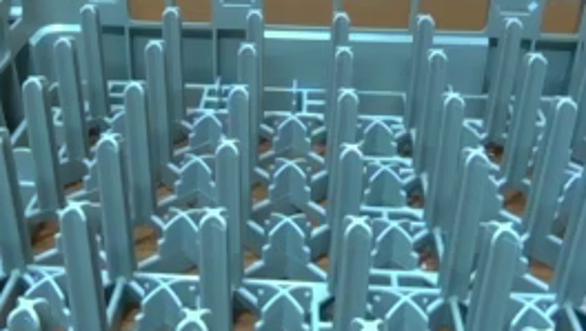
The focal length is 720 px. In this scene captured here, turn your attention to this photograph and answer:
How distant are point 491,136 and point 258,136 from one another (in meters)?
0.152

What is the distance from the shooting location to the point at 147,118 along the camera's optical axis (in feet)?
1.352

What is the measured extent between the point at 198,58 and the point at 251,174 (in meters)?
0.113

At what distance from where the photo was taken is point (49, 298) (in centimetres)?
33.2

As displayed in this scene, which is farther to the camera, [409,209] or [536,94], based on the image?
[536,94]

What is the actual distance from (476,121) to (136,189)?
0.227 metres

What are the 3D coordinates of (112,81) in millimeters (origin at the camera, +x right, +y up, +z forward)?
(-129, 60, 502)

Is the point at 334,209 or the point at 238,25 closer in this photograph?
the point at 334,209

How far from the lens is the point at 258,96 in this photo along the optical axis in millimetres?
473

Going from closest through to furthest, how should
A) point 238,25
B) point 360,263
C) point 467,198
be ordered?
point 360,263
point 467,198
point 238,25

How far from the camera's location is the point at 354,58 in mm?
488

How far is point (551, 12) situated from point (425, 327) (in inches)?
10.79

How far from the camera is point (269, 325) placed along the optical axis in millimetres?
327

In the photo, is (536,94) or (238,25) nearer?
(536,94)

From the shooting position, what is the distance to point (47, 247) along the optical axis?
37.4cm

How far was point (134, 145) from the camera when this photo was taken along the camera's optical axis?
1.303 feet

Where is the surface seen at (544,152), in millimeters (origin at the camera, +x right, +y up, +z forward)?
(129, 7, 381)

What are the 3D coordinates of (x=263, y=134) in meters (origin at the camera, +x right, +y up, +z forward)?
(-0.021, 0.021, 0.476)

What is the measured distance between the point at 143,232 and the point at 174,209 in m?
0.021

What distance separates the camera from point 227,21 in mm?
486

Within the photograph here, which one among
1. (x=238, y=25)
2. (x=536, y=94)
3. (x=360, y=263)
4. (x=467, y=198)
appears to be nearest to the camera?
(x=360, y=263)

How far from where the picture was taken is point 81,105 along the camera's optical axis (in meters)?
0.460

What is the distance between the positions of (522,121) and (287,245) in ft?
0.581
